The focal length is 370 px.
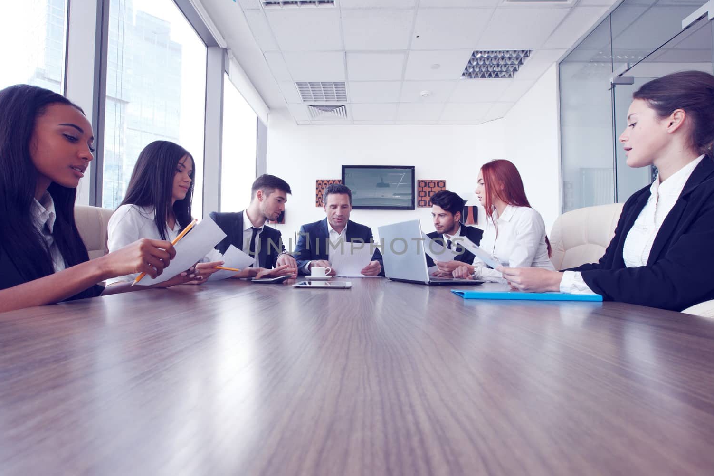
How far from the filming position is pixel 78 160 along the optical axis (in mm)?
1142

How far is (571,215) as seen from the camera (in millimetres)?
2271

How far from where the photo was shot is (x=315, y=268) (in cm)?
168

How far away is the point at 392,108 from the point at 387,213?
4.88 feet

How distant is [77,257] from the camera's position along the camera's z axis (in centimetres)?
112

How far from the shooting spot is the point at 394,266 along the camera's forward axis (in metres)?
1.67

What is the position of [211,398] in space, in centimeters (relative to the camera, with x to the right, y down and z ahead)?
(-10, 11, 25)

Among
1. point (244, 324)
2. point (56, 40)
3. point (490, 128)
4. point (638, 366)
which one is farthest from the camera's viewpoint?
point (490, 128)

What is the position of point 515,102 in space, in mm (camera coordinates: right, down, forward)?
(2045, -1745, 4863)

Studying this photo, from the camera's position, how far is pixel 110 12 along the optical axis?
2.14 metres

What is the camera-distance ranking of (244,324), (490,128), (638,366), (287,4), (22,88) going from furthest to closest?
(490,128)
(287,4)
(22,88)
(244,324)
(638,366)

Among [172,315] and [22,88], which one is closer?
[172,315]

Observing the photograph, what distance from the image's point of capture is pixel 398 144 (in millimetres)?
5627

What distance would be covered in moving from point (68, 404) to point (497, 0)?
3513 mm

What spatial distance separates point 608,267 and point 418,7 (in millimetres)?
2532

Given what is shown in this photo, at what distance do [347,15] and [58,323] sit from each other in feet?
10.7

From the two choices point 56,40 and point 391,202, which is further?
point 391,202

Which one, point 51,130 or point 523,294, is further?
point 51,130

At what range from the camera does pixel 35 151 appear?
1078 millimetres

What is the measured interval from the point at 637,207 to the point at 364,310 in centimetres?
124

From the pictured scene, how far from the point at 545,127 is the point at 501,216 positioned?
248cm

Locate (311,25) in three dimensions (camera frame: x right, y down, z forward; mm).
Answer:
(-392, -1844, 3262)

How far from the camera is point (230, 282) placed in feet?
4.68
